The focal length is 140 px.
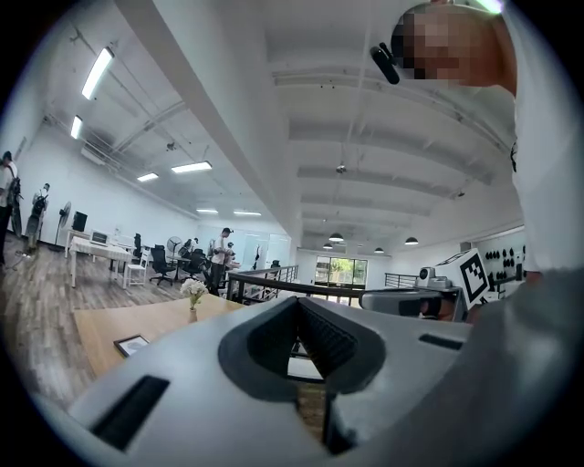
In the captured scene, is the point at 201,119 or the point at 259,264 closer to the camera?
the point at 201,119

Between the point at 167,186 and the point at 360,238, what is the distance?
8553mm

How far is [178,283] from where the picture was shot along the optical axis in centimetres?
315.2

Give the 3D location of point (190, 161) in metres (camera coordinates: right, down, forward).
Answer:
(-3.051, -2.102, 3.287)

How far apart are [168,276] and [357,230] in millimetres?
7287

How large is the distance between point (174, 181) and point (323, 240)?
22.041ft

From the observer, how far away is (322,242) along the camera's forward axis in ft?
19.261

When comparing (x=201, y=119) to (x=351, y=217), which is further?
(x=351, y=217)

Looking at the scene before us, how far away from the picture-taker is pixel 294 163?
332.7 cm

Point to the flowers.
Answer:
(193, 290)

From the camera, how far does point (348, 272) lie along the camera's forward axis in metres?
5.474

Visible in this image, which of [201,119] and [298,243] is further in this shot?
[298,243]

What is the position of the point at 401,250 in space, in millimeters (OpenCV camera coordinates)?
(5229, 872, 5671)

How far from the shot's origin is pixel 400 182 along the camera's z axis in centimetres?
320.8

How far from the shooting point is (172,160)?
315.1 centimetres

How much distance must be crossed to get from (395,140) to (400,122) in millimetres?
443

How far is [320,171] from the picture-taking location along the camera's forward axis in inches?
138.75

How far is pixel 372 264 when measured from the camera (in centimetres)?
570.9
